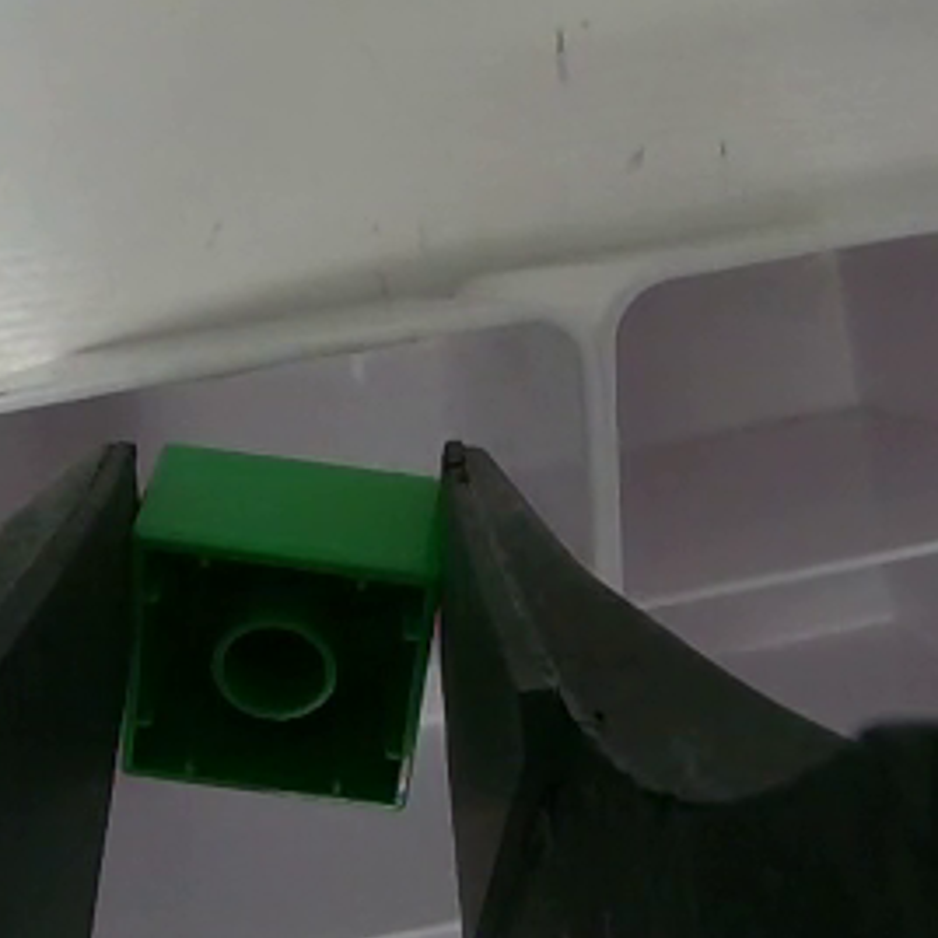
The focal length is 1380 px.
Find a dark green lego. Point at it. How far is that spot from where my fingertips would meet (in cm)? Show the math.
Where the fingertips would meet: pixel (284, 481), depth ~ 14.9 cm
Dark green lego: pixel (288, 575), depth ~ 14.4 cm
Ahead = object depth - fingertip depth = 14.4 - 14.9 = -0.5 cm
Right of the fingertips ~ 0.1 cm
Down from the fingertips ~ 0.9 cm
Total distance = sqrt(ahead**2 + right**2 + down**2) = sqrt((-0.5)**2 + 0.1**2 + 0.9**2) = 1.0 cm
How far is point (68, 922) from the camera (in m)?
0.11
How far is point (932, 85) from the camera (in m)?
0.32
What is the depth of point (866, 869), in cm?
3.6
